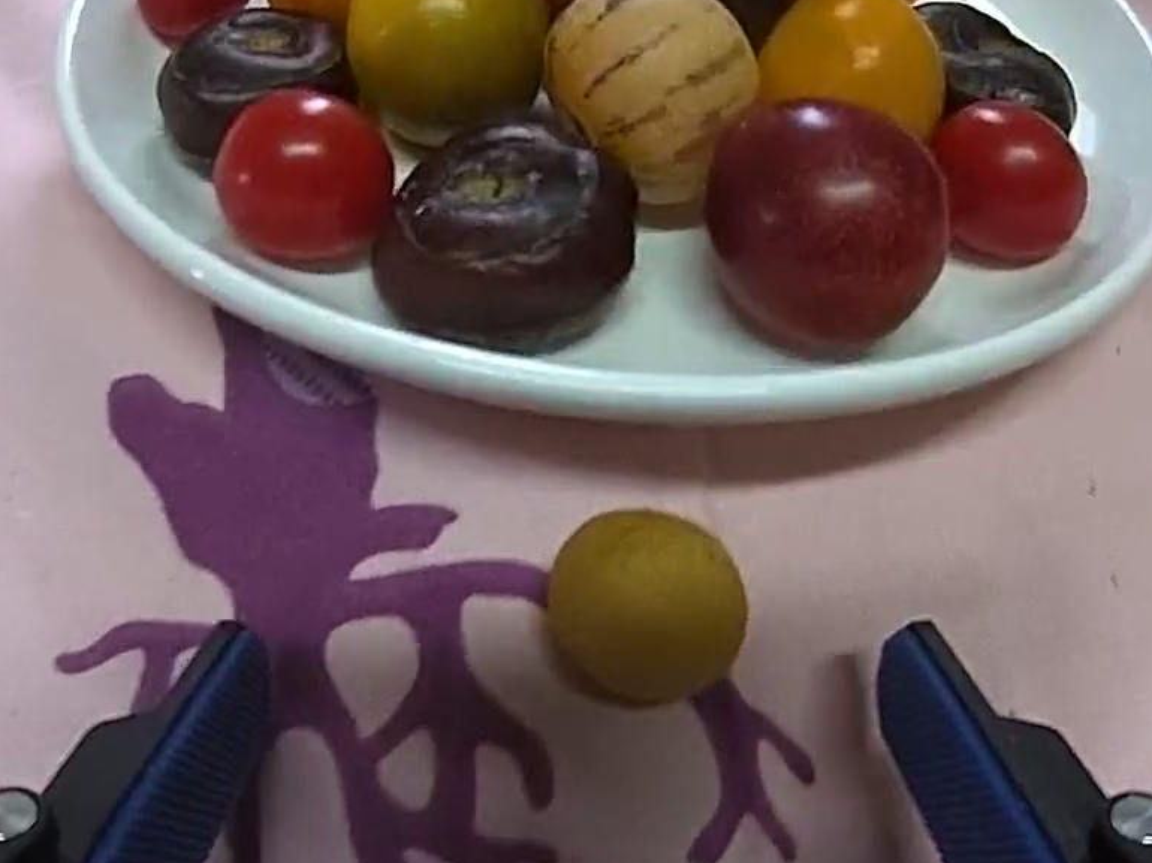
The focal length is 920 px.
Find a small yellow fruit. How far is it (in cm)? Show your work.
Location: (642, 585)
Endpoints: (546, 607), (747, 607)
Apparent size = 747 - 546 = 201 px
Actual size ~ 2.6 cm
Depth = focal length * actual size / apparent size = 920 * 2.6 / 201 = 11.9 cm
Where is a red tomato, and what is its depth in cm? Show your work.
Location: (301, 166)
Endpoints: (276, 261), (331, 96)
Apparent size = sqrt((331 - 276)**2 + (261 - 96)**2) = 174 px
Actual size ~ 2.9 cm
Depth = focal length * actual size / apparent size = 920 * 2.9 / 174 = 15.3 cm
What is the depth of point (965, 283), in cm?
16.1
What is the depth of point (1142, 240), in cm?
13.5
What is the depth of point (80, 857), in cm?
6.8
